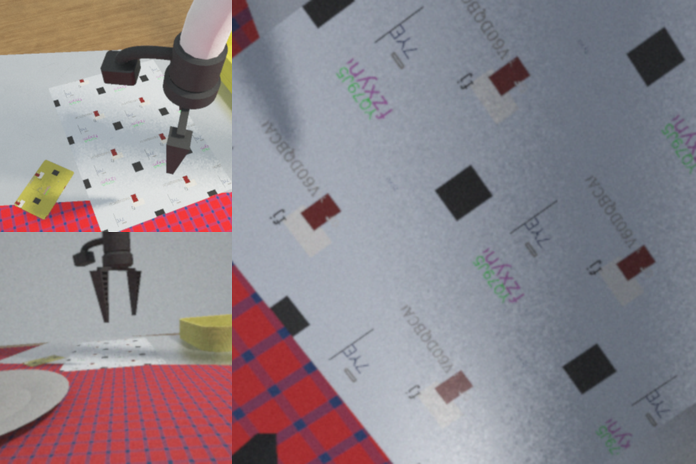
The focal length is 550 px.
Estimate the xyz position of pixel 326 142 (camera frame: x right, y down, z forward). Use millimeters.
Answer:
(-50, -33, 198)

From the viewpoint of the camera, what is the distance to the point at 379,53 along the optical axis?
193mm

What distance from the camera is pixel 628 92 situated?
0.654 feet

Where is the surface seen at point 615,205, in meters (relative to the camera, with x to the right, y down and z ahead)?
(0.057, -0.010, 0.207)

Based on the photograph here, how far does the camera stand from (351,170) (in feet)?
0.656

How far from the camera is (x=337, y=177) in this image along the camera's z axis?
7.89 inches

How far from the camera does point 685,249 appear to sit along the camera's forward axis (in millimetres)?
211

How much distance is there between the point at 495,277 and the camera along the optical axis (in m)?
0.210

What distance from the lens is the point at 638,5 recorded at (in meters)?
0.194

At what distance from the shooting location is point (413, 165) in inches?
7.90

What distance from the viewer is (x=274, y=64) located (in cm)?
19.2
